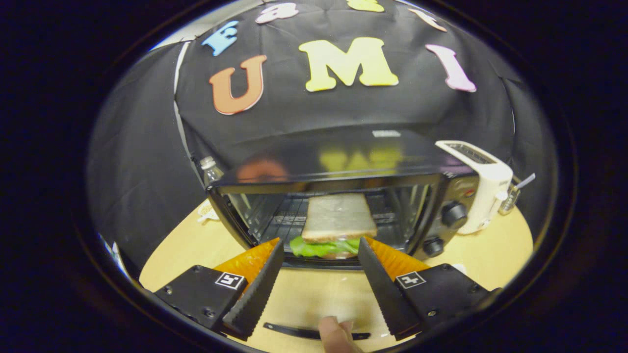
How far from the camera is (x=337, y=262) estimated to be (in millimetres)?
211

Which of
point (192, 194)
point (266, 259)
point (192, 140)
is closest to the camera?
point (266, 259)

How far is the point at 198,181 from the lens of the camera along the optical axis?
1.942ft

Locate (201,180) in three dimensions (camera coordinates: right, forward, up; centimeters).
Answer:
(-53.4, 59.7, -0.2)

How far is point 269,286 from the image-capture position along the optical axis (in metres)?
0.09

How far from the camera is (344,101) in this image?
0.47 metres

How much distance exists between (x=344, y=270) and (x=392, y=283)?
19.0cm

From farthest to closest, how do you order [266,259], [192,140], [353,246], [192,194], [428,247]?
[192,194] → [192,140] → [353,246] → [428,247] → [266,259]

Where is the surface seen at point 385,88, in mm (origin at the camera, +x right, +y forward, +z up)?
(245, 419, 362)

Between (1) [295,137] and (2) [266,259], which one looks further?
(1) [295,137]

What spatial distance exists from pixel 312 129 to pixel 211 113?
0.44 m

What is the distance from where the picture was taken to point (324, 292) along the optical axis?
182 millimetres

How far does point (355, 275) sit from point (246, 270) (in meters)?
0.20

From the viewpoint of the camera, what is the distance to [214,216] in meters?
0.40

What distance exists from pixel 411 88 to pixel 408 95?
4.1 centimetres

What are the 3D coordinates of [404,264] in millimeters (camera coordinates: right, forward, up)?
(65, 85, -69)

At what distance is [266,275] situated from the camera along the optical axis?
0.09 meters

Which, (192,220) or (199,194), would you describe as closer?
(192,220)

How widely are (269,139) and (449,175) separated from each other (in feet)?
1.89

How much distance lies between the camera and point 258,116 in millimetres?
525

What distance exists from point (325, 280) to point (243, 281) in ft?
0.63

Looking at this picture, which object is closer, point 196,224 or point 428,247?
point 428,247

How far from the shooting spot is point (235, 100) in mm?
485
